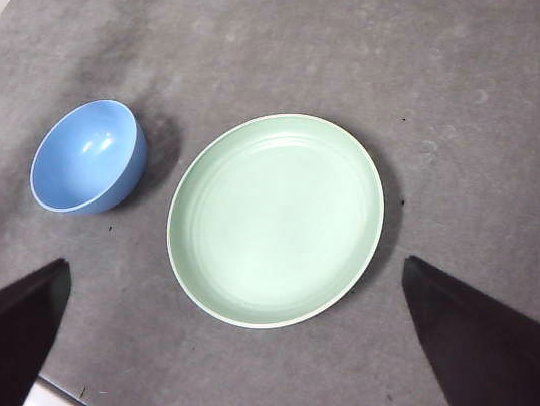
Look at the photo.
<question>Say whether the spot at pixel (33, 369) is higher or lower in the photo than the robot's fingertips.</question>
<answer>Lower.</answer>
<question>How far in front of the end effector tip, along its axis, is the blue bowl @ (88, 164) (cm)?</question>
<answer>39</answer>
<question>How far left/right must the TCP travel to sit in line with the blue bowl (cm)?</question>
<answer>left 17</answer>
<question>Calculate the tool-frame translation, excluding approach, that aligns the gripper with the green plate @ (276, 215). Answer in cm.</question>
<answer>right 4 / down 12</answer>
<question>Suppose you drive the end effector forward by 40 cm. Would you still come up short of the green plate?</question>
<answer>No.</answer>
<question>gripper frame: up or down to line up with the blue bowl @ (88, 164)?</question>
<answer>down</answer>
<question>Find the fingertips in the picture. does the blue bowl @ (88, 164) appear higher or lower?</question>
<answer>Higher.</answer>
